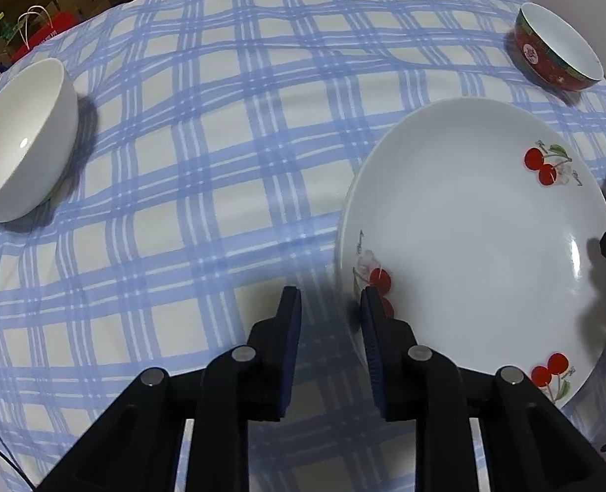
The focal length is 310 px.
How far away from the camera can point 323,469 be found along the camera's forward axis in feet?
0.443

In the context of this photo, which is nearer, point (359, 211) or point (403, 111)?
point (359, 211)

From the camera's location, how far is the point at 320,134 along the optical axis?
0.566ft

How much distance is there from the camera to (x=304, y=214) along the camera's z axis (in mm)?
165

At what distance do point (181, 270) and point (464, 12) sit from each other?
0.361 m

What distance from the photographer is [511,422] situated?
0.048m

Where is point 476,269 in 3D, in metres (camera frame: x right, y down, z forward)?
(0.097, 0.015, 0.152)

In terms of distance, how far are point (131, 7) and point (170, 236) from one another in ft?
0.925

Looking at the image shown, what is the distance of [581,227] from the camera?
0.140 meters

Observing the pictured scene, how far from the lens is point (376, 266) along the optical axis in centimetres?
14.1

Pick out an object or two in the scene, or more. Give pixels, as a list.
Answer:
- plain white bowl (18, 143)

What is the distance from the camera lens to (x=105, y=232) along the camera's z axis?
0.515 ft

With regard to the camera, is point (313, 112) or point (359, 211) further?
point (313, 112)

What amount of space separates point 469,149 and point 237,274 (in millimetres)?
150

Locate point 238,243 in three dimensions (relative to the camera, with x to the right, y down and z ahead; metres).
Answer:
(-0.035, -0.001, 0.161)

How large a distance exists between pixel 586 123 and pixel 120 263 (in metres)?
0.412

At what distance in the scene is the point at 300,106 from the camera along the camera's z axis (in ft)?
0.565

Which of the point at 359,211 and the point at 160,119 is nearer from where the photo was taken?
the point at 359,211
